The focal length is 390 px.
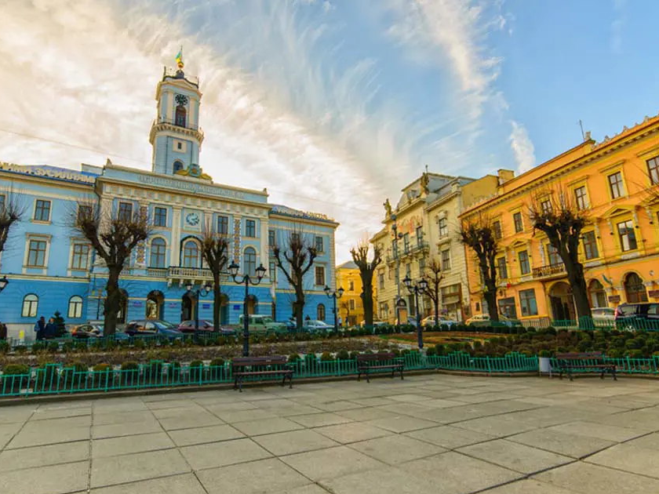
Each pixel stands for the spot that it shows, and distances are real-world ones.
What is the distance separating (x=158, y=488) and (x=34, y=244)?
3592cm

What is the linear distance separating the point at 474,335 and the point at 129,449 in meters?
20.9

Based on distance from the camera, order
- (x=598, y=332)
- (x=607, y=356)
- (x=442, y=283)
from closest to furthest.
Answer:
(x=607, y=356), (x=598, y=332), (x=442, y=283)

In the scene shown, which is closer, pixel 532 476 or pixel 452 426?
pixel 532 476

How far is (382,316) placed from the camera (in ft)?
172

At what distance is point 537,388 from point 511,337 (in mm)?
9620

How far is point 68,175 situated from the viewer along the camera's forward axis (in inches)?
1370

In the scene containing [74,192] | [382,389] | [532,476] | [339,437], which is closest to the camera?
[532,476]

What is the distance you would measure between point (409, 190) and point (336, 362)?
132 ft

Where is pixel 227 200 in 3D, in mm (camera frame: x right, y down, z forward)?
(-10090, -4439, 38201)

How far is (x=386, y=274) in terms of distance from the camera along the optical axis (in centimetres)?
5215

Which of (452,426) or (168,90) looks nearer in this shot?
(452,426)

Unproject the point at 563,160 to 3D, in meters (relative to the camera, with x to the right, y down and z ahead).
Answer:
(18.60, -6.78, 32.40)

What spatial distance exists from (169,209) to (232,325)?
1204cm

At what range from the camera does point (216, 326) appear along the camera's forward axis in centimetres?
2394

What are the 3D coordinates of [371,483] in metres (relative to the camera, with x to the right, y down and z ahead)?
(0.40, 2.32, 3.72)

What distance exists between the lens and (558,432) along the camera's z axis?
5.52 metres

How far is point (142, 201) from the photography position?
34029mm

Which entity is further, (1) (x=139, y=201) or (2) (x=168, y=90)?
(2) (x=168, y=90)

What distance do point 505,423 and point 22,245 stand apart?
37.2m

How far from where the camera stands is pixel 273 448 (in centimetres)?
488

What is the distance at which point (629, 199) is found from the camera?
27553 mm

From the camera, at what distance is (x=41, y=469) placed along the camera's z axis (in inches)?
161
